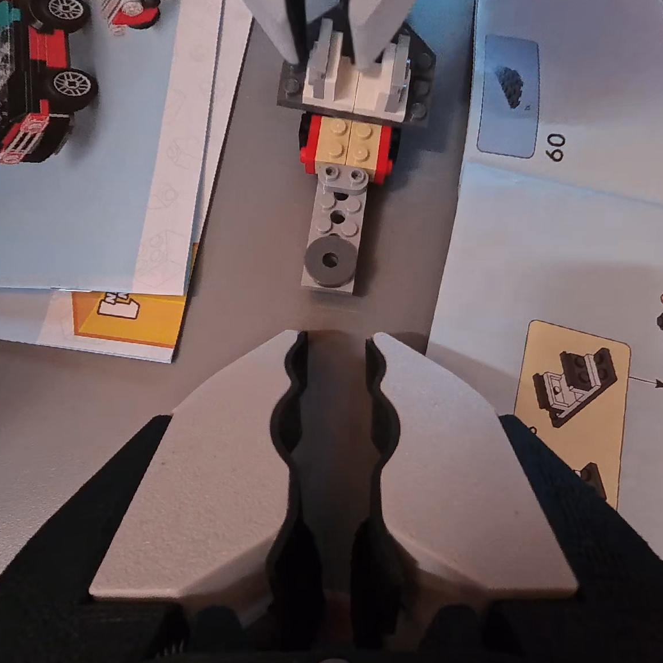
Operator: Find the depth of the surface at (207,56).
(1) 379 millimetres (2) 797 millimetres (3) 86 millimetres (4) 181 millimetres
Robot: (4) 181 millimetres
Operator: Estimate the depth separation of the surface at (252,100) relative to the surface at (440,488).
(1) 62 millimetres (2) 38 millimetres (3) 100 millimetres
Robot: (3) 100 millimetres
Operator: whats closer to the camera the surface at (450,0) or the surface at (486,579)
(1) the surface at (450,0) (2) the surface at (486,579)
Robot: (2) the surface at (486,579)
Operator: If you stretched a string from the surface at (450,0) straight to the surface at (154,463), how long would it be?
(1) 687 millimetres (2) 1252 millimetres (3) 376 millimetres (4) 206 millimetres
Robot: (4) 206 millimetres
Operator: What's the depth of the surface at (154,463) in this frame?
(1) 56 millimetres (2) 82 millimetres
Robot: (2) 82 millimetres
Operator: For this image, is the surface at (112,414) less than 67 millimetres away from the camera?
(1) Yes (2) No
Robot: (2) No
